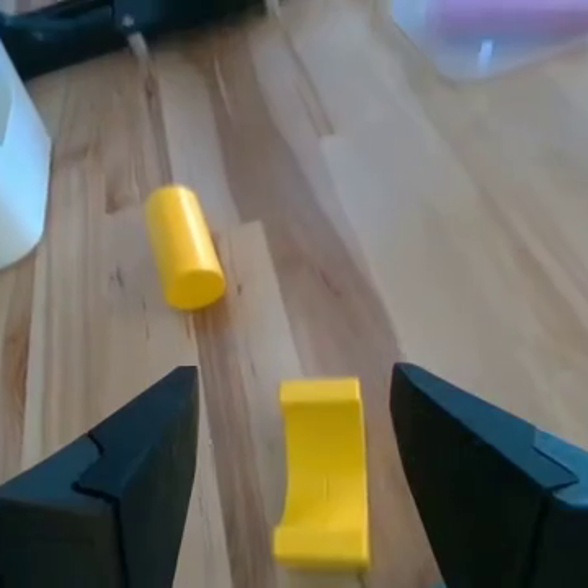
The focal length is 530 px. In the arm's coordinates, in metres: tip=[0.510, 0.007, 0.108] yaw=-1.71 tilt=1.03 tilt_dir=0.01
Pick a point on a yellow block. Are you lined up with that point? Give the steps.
Yellow block: pixel (322, 539)
Where the gripper would land if lowered straight down: (344, 507)
Gap right in the picture: about -0.008 m
Gap up in the picture: about -0.011 m
Picture right, in the arm's axes = (cos(yaw), sin(yaw)) = (cos(-1.71), sin(-1.71)) = (-0.139, -0.990)
Picture up, in the arm's axes = (-sin(yaw), cos(yaw)) = (0.990, -0.139)
Move = gap right * picture right + gap up * picture up = -0.008 * (-0.139, -0.990) + (-0.011) * (0.990, -0.139) = (-0.010, 0.009) m
New position = tip + move = (0.510, 0.007) + (-0.010, 0.009) = (0.500, 0.016) m
Length of the move = sqrt((-0.010)^2 + 0.009^2) = 0.013 m
Lined up (within 0.02 m)? 0.013 < 0.02, so yes
